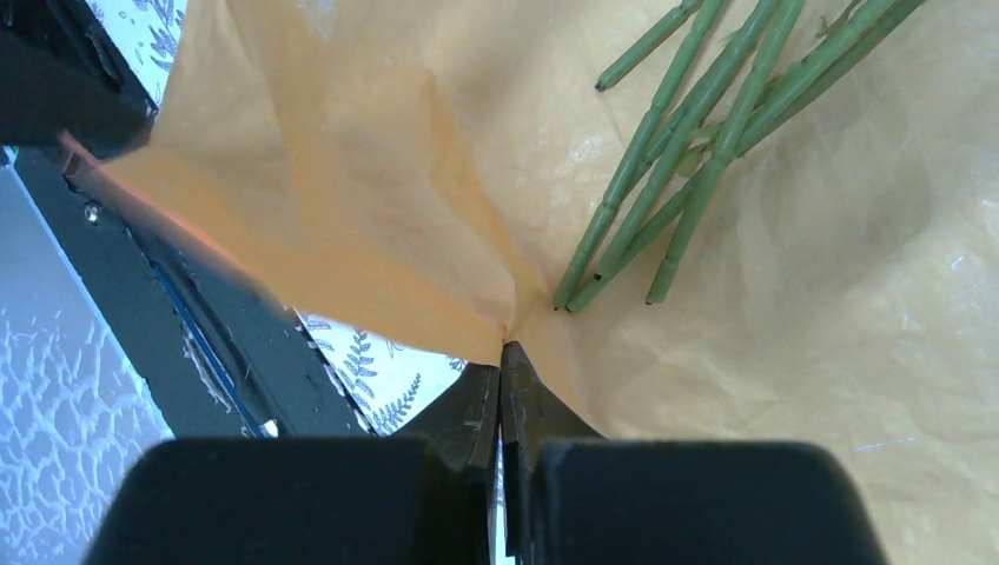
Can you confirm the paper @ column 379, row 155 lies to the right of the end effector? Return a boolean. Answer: False
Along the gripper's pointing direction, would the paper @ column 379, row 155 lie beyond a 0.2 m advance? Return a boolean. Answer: False
